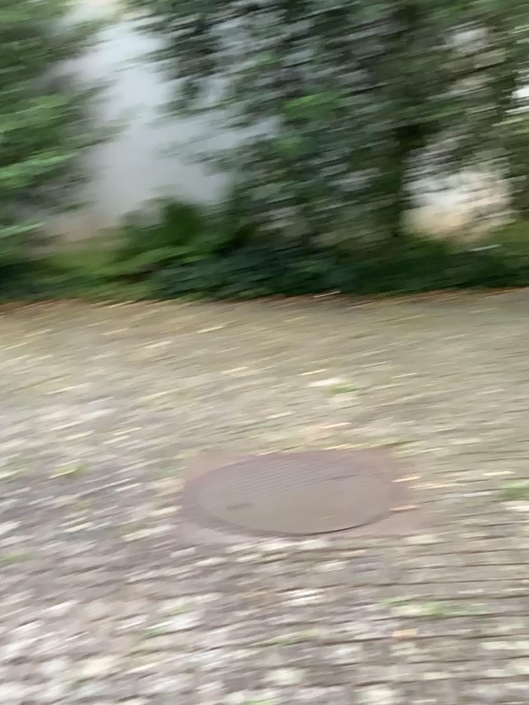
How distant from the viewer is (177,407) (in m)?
4.90

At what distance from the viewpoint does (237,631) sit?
2750 millimetres

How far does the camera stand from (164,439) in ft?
14.5

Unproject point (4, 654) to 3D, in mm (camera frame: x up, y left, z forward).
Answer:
(-839, 722, 2688)

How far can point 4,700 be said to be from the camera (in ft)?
8.12

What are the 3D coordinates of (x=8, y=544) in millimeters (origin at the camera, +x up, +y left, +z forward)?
(-674, 895, 3400)

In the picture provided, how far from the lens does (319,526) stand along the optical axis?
3434 mm

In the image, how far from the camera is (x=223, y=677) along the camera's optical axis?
2.53m

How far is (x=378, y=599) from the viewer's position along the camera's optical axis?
2897mm

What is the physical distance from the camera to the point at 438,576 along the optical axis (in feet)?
9.91

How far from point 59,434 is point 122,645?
1.97 meters

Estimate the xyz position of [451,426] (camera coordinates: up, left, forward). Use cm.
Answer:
(-34, -86, 445)

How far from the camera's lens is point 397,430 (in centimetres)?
442
